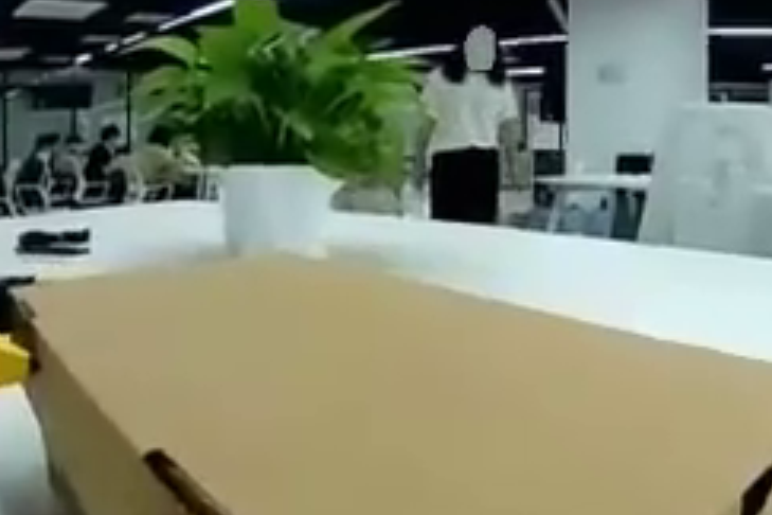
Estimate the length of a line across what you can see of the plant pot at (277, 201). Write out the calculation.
Physical size ≈ 12.9 cm
Opposite edges: (223, 211), (328, 211)
Size in pixels = 328 - 223 = 105 px
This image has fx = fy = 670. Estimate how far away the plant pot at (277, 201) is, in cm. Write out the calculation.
Depth = focal length × physical size / size in pixels = 670 × 12.9 / 105 = 82.3 cm
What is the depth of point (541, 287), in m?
0.737
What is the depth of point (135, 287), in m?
0.262
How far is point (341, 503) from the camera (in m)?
0.104
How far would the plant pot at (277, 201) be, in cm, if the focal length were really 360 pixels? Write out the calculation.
Depth = focal length × physical size / size in pixels = 360 × 12.9 / 105 = 44.2 cm
